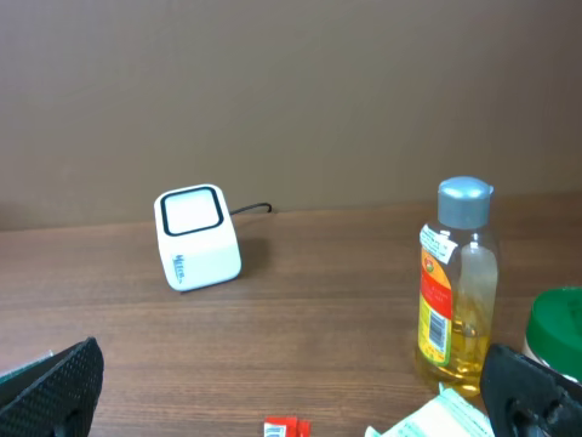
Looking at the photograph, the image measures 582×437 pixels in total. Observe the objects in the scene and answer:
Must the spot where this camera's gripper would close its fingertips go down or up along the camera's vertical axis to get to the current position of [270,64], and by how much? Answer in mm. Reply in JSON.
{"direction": "up", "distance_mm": 250}

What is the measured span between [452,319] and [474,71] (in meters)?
0.395

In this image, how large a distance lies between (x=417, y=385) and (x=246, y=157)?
0.418 meters

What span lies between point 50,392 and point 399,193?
588 mm

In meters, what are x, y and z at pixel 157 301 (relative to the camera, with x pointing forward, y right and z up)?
(0.452, -0.154, -0.096)

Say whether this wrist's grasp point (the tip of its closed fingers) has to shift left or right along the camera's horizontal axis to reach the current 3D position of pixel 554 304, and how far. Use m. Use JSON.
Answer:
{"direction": "right", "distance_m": 0.161}

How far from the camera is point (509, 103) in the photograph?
0.542 m

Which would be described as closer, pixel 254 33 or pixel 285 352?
pixel 285 352

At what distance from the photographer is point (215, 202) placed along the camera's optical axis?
493 millimetres

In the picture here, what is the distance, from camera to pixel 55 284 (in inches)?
20.12

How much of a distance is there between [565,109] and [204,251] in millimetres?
524

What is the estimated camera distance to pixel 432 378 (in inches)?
11.91

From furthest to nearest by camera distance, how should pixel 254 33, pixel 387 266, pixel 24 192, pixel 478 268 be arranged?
pixel 24 192 > pixel 254 33 > pixel 387 266 > pixel 478 268

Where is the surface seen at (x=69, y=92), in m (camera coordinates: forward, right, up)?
(0.597, -0.338, 0.192)

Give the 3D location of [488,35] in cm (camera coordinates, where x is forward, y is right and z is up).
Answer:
(50.8, 25.8, 23.9)

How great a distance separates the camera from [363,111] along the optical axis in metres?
0.567

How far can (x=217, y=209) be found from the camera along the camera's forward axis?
1.590ft

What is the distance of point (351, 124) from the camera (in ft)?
1.891

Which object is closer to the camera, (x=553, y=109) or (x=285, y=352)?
(x=285, y=352)

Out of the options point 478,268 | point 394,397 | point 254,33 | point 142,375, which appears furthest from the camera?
point 254,33

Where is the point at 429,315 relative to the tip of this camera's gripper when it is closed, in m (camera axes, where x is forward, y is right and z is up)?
(0.191, 0.101, -0.036)

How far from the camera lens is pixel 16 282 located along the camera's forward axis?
0.530 meters

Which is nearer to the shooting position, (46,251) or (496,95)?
(496,95)

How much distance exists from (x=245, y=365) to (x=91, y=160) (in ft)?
1.539

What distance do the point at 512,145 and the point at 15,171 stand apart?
2.622ft

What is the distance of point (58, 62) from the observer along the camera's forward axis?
57.8cm

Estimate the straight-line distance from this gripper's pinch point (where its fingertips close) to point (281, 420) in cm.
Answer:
22.9
